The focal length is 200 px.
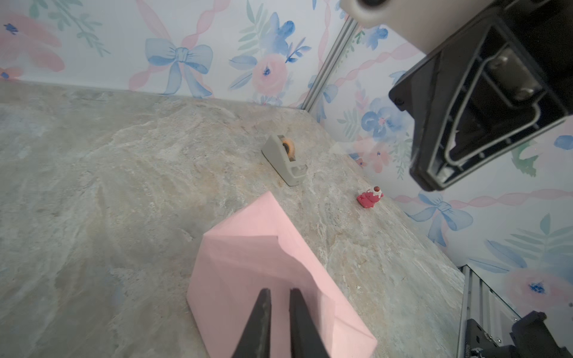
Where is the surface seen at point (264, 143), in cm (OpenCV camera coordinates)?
(-4.5, -9.7, 51.9)

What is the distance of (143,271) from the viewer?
9.02 inches

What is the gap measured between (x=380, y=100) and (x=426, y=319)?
1.909 ft

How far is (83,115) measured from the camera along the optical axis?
325mm

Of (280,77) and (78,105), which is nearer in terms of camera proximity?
(78,105)

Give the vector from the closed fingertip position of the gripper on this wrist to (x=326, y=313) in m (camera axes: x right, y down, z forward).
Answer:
(0.022, 0.006, 0.000)

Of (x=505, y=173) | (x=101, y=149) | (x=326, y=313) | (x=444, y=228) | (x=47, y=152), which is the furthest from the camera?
(x=444, y=228)

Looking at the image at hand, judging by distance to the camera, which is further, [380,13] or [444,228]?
[444,228]

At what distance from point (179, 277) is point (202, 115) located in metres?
0.35

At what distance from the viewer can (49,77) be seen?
0.35 meters

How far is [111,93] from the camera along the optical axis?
38.3 centimetres

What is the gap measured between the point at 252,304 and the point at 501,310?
74.6 centimetres

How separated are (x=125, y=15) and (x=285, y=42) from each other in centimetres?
39.2

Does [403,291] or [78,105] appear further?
[403,291]

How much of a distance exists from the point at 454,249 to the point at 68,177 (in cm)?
88.8

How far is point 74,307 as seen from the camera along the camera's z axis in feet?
0.61

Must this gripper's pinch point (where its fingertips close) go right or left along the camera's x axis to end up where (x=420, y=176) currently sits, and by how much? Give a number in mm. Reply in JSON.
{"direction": "right", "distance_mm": 73}

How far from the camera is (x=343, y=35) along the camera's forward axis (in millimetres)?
695

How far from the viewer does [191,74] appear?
49.5 centimetres

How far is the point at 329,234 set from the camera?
0.41m

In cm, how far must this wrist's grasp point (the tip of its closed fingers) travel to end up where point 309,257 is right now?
7.6

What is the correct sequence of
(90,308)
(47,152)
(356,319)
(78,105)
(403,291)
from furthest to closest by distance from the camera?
1. (403,291)
2. (78,105)
3. (47,152)
4. (90,308)
5. (356,319)

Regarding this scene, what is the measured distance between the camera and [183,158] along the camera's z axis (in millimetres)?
362

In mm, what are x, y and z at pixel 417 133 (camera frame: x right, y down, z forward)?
(77, -27, 114)

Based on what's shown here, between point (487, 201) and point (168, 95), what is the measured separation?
0.86m

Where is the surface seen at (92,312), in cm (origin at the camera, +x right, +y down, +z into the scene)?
(-18.0, 11.5, 19.1)

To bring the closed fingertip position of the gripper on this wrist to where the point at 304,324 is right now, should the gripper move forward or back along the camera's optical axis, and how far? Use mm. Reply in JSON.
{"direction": "back", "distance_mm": 24}
